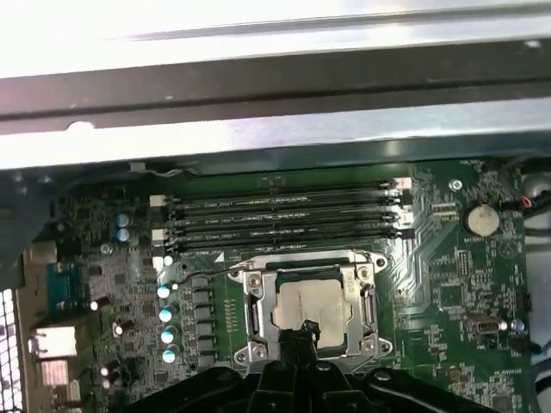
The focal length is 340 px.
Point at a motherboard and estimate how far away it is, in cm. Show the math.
Location: (186, 268)
Edges: (48, 285), (526, 286)
Span in the image = sqrt((526 - 48)^2 + (286 - 285)^2) = 478 px
True span: about 30.9 cm
Distance from the camera = focal length * true span / span in the image = 340 * 30.9 / 478 = 22.0 cm
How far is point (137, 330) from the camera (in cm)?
22.3
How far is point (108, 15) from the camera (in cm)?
23.0
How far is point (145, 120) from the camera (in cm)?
7.0
